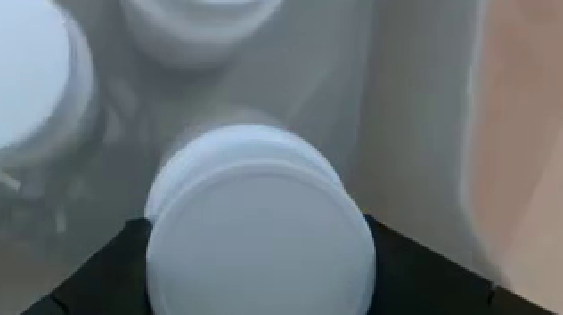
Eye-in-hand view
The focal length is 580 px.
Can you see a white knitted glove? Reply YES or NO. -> NO
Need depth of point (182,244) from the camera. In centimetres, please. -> Around 8.4cm.
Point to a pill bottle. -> (259,262)
